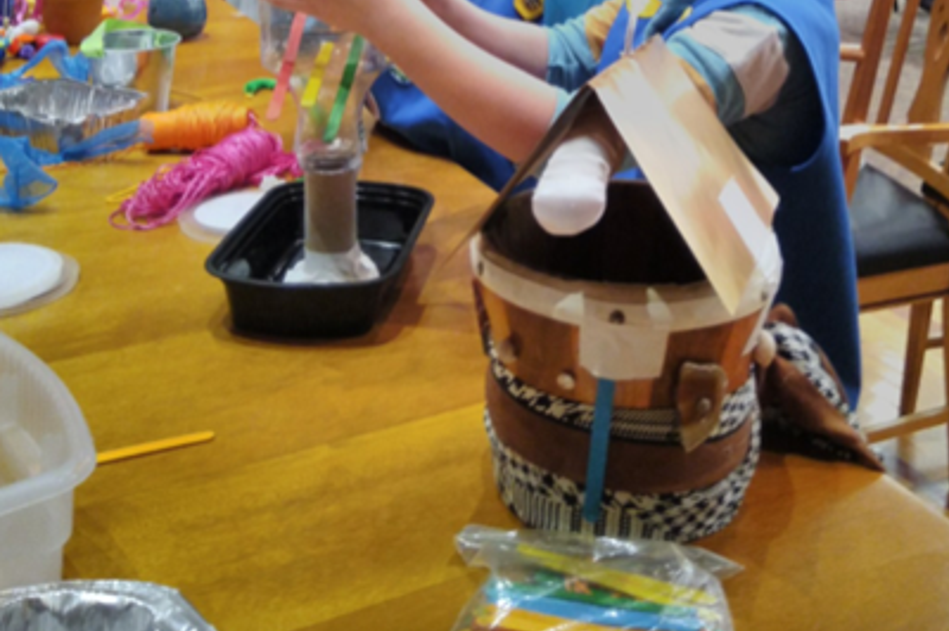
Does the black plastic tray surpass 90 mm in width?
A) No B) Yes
B
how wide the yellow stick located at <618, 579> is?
10 mm.
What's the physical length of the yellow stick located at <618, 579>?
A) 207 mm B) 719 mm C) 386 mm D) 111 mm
D
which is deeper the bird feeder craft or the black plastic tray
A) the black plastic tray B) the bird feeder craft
A
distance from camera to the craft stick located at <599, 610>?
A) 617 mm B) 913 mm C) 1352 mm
B
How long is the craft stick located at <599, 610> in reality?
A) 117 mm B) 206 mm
A
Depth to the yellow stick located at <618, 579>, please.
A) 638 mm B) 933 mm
B
